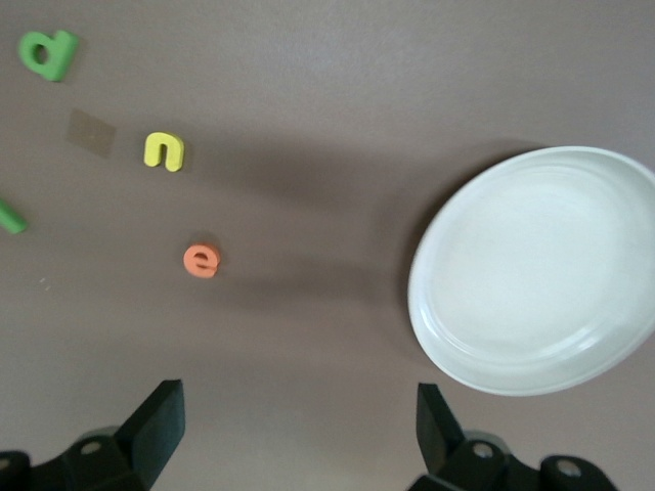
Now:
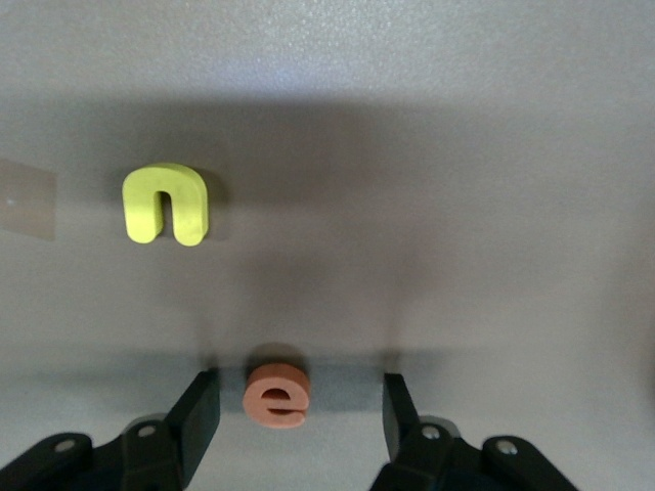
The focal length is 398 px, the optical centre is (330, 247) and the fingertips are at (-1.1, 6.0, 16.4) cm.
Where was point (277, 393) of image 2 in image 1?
[201, 256]
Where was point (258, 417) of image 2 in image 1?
[190, 269]
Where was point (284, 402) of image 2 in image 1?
[204, 261]
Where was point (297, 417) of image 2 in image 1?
[210, 271]
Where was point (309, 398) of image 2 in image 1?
[218, 261]
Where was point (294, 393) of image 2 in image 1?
[210, 257]
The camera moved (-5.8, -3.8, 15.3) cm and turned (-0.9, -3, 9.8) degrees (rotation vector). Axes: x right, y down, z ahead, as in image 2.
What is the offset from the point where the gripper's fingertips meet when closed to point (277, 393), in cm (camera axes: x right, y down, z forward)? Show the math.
Match in image 1: (201, 256)
Lens distortion: small
With the camera's turn undone = (201, 256) rotated by (0.9, 3, -9.8) degrees = (226, 269)
Disparity in y = 269 - 393 = -124 px
Pixels from centre = 269 - 247 = 22 px
Depth = (focal length × move down - pixels from centre × move ahead) / disparity = (398 × (-3.8) - 22 × 15.3) / (-124) = (-1512.4 - 336.6) / (-124) = -1849 / (-124) = 14.9 cm
Right of the camera = (x - centre x) × depth / focal length = (277 - 330) × 14.9 / 398 = -2.0 cm
Down from the camera = (y - centre y) × depth / focal length = (393 - 247) × 14.9 / 398 = 5.5 cm
From the fingertips = (right, down, depth) - fingertips = (-2.0, 5.5, 14.9) - (-1.1, 6.0, 16.4) = (-0.9, -0.5, -1.5) cm
Is that point where the fingertips would close? yes
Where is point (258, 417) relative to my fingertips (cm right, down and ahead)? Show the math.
Match in image 1: (190, 269)
Lens distortion: small
With the camera's turn undone = (190, 269) rotated by (0.9, 3, -9.8) degrees = (218, 284)
Disparity in y = 284 - 417 = -133 px
Pixels from centre = 284 - 247 = 37 px
Depth = (focal length × move down - pixels from centre × move ahead) / disparity = (398 × (-3.8) - 37 × 15.3) / (-133) = (-1512.4 - 566.1) / (-133) = -2078.5 / (-133) = 15.6 cm
Right of the camera = (x - centre x) × depth / focal length = (258 - 330) × 15.6 / 398 = -2.8 cm
Down from the camera = (y - centre y) × depth / focal length = (417 - 247) × 15.6 / 398 = 6.7 cm
From the fingertips = (right, down, depth) - fingertips = (-2.8, 6.7, 15.6) - (-1.1, 6.0, 16.4) = (-1.7, 0.7, -0.8) cm
Is that point where the fingertips would close? yes
